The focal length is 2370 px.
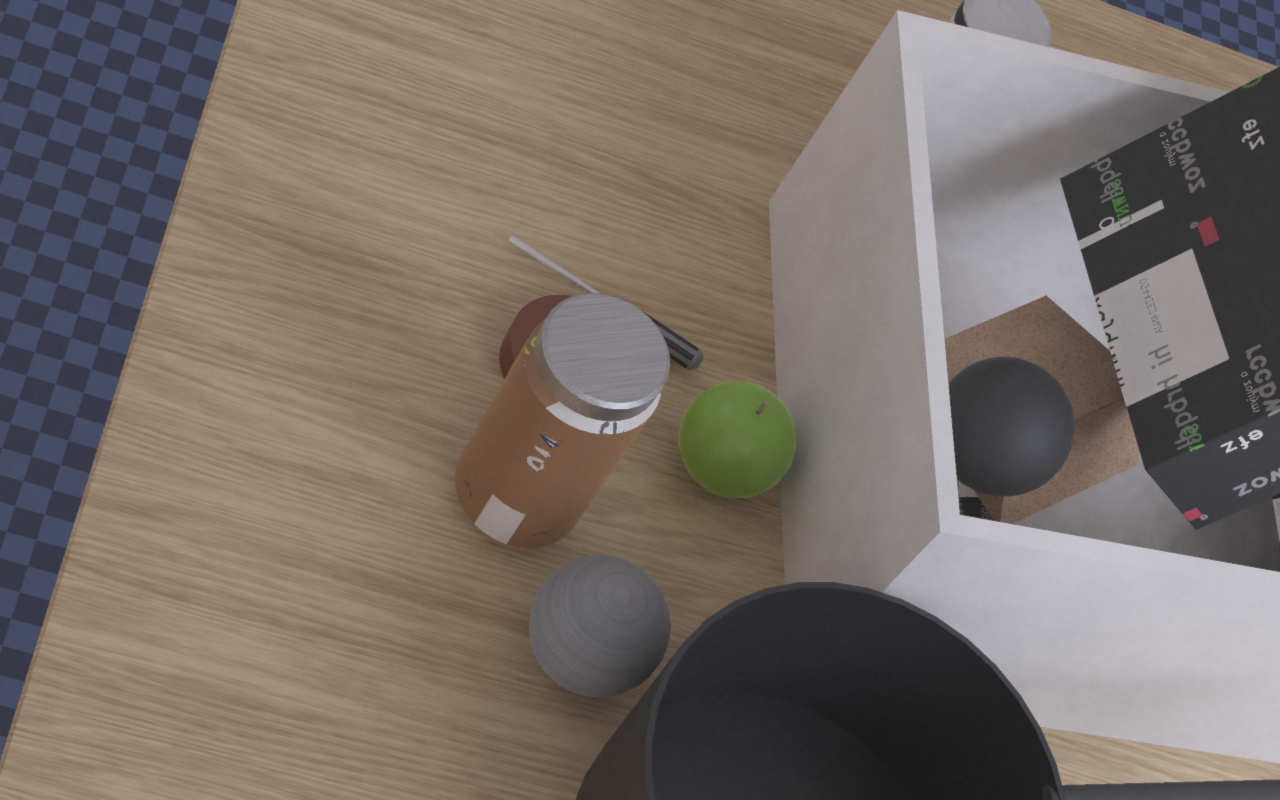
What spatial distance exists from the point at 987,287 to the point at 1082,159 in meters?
0.103

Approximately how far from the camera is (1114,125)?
125.7 cm

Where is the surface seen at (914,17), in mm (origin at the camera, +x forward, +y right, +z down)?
(1195, 139, -193)

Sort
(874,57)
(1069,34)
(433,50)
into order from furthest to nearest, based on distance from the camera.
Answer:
(1069,34) > (433,50) > (874,57)

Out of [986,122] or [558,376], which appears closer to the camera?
[558,376]

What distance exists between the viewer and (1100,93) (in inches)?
48.58

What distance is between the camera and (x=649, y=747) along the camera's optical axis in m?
0.994

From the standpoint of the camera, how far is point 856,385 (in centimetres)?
115.7

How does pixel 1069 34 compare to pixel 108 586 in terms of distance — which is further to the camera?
pixel 1069 34

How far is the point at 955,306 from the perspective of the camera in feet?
4.373

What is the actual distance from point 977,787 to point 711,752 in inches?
4.99

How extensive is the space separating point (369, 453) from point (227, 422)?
0.231ft

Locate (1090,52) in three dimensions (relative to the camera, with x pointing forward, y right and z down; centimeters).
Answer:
(148.5, 28.3, -21.8)

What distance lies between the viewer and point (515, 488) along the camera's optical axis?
3.644ft

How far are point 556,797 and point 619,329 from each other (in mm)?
220

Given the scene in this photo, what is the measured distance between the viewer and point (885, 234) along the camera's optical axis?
1156 millimetres

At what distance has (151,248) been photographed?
2050mm
